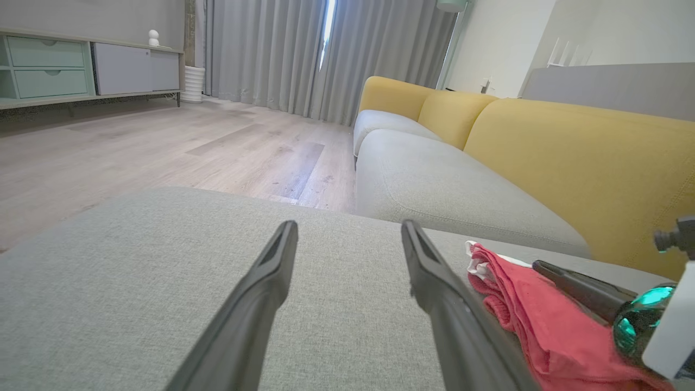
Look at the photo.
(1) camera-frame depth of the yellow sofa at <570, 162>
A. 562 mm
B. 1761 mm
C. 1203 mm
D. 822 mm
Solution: D
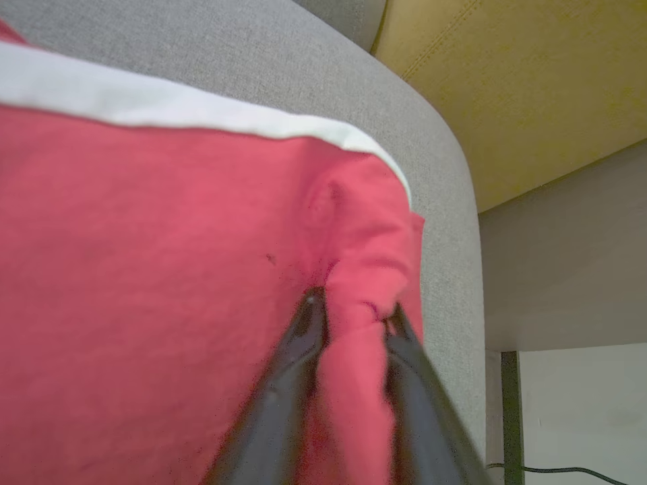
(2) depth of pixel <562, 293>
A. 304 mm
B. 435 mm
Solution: B
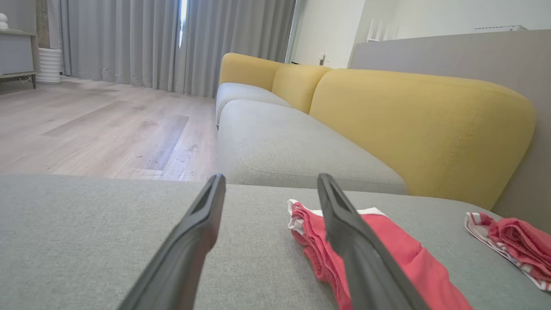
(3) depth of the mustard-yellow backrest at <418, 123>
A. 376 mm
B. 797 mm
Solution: B
